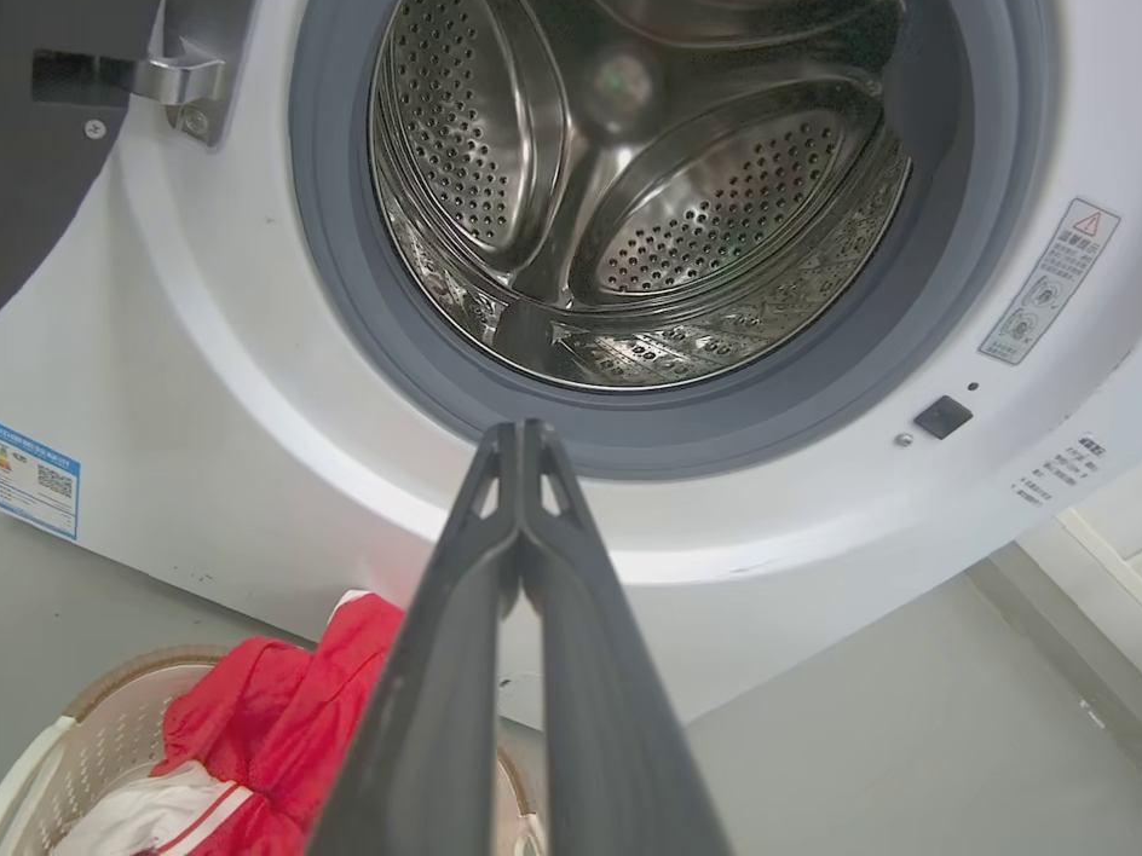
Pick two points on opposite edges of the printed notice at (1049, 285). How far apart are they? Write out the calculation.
Real size ≈ 8.1 cm
Endpoints: (1003, 359), (1098, 208)
Size in pixels = √((1098 - 1003)² + (359 - 208)²) = 178 px
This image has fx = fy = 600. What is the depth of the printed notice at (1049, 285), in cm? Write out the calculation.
Depth = focal length · real size / size in pixels = 600 · 8.1 / 178 = 27.3 cm
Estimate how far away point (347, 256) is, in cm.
32.1
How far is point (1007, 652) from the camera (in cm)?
120.0
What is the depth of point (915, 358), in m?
0.313
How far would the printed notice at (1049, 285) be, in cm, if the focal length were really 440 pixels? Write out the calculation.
Depth = focal length · real size / size in pixels = 440 · 8.1 / 178 = 20.0 cm
